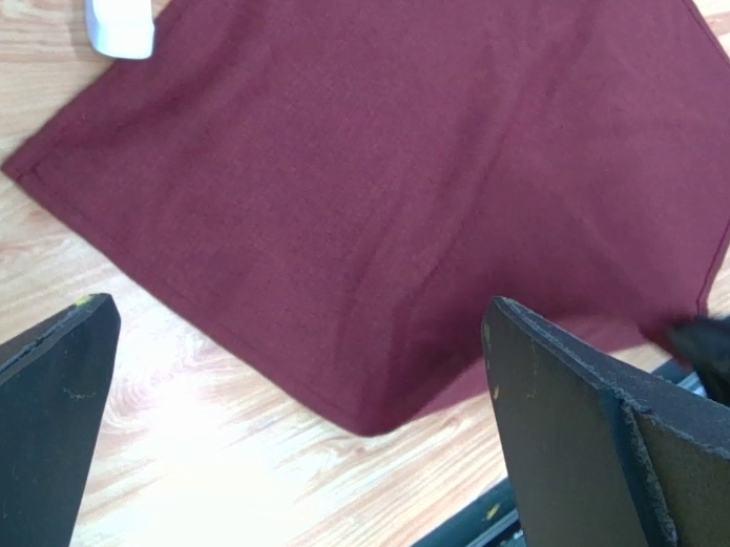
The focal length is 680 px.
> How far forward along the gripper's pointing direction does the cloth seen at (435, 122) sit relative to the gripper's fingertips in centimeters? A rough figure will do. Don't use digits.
Twenty-seven centimetres
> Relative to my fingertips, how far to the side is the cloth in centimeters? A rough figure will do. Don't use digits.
Right nine centimetres
